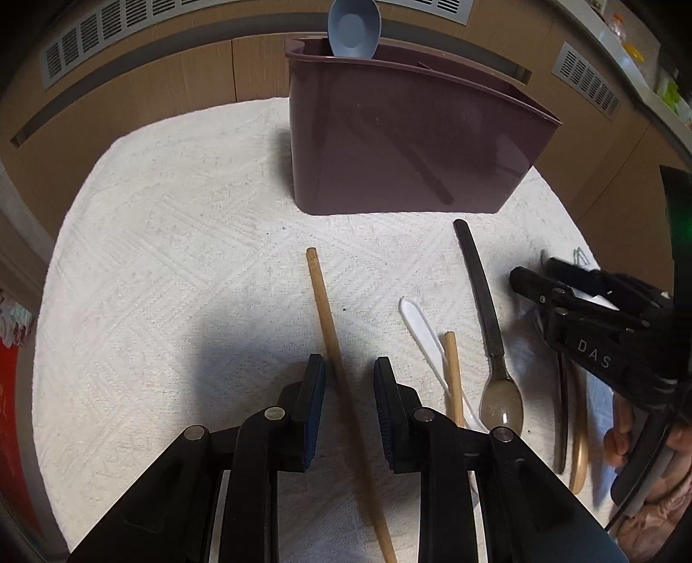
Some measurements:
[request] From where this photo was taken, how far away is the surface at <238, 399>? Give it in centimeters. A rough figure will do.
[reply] approximately 11 cm
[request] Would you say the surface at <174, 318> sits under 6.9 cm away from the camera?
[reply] no
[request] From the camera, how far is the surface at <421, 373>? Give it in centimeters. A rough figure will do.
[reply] approximately 13 cm
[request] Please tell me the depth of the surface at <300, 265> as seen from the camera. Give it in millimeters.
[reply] approximately 152 mm
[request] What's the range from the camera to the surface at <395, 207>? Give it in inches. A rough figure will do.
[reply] approximately 7 in
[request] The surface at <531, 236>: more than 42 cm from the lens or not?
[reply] no
